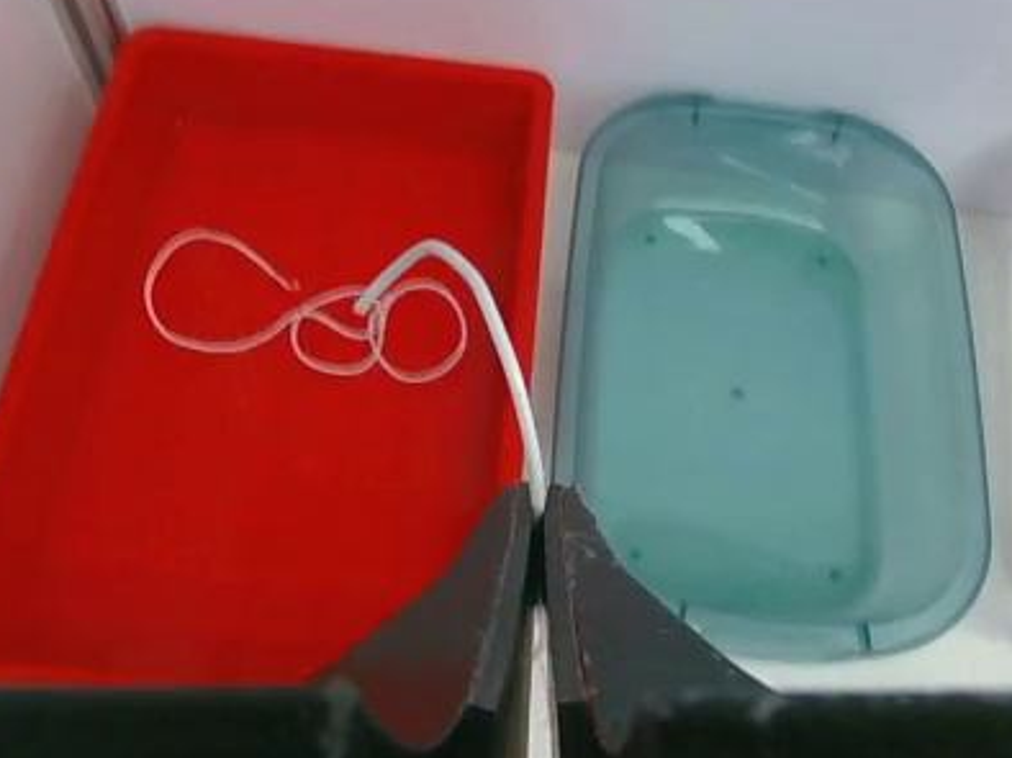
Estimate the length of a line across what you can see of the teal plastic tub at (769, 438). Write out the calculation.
Actual size ≈ 25.4 cm
Edges: (563, 379), (974, 379)
Size in the image = 974 − 563 = 411 px
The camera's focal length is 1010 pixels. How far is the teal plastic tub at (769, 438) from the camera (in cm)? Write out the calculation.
Depth = focal length × actual size / size in the image = 1010 × 25.4 / 411 = 62.4 cm
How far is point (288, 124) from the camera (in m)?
0.738
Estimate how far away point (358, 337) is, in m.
0.676
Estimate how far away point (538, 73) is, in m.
0.688
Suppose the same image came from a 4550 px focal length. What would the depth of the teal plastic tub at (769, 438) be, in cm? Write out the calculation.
Depth = focal length × actual size / size in the image = 4550 × 25.4 / 411 = 281.2 cm
